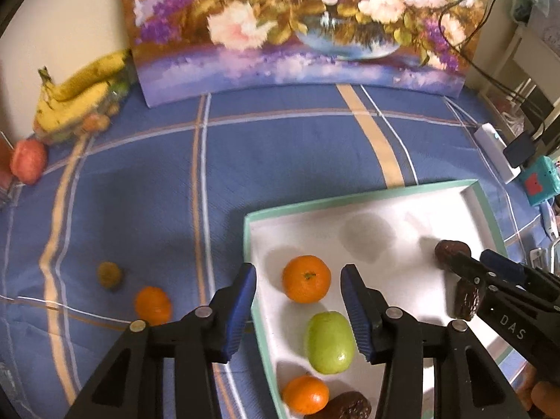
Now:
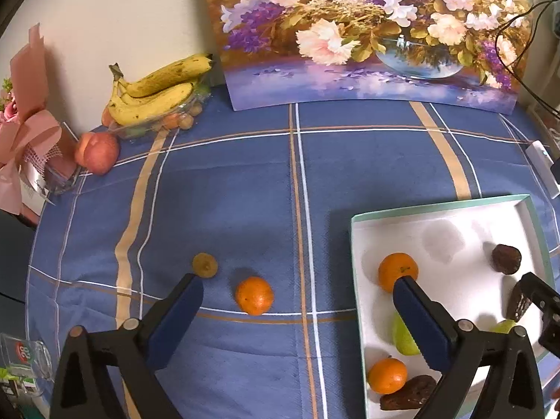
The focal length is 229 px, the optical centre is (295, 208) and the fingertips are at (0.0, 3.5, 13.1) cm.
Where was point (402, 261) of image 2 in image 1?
[307, 266]
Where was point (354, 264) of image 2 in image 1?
[256, 269]
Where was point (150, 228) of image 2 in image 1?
[67, 238]
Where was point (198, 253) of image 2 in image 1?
[102, 262]
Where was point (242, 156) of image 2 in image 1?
[148, 155]
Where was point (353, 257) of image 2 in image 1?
[254, 261]
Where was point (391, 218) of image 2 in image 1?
[300, 215]
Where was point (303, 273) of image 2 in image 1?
[202, 280]
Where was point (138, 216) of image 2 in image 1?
[58, 226]
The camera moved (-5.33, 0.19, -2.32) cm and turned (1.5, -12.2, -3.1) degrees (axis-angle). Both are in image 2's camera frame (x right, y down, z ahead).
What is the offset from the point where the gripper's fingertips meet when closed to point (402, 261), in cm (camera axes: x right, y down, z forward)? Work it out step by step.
In image 1: (307, 266)
Lens distortion: too large to triangulate
Depth ≈ 18.4 cm
Right of the camera ≈ 9.5 cm
Down from the camera ≈ 4.8 cm
From the fingertips = (right, down, depth) - fingertips = (9.5, 4.8, 18.4) - (0.0, 3.5, 13.1) = (9.5, 1.3, 5.3) cm
Would closing now pinch that exact spot? no
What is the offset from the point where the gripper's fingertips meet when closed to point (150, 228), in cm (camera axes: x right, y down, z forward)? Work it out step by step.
In image 1: (67, 238)
Lens distortion: too large to triangulate
Depth ≈ 25.2 cm
Right of the camera ≈ -18.8 cm
Down from the camera ≈ 2.6 cm
From the fingertips = (right, down, depth) - fingertips = (-18.8, 2.6, 25.2) - (0.0, 3.5, 13.1) = (-18.8, -0.9, 12.1) cm
Would closing now pinch that exact spot? no
